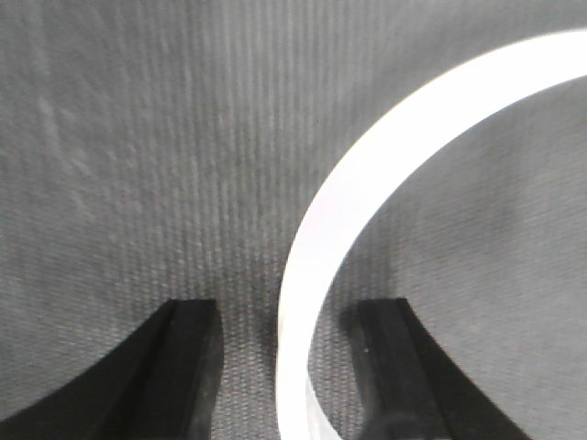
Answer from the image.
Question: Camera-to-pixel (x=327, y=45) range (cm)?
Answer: 10.4 cm

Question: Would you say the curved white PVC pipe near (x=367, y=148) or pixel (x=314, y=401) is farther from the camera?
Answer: pixel (x=314, y=401)

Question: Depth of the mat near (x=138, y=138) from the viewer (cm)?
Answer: 11.8 cm

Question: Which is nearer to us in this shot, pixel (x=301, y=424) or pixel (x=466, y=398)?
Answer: pixel (x=466, y=398)

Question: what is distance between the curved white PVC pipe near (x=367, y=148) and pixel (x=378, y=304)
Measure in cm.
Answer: 3.6 cm

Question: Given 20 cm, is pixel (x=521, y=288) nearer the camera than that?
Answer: yep

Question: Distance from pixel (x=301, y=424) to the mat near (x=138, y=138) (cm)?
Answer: 8.1 cm

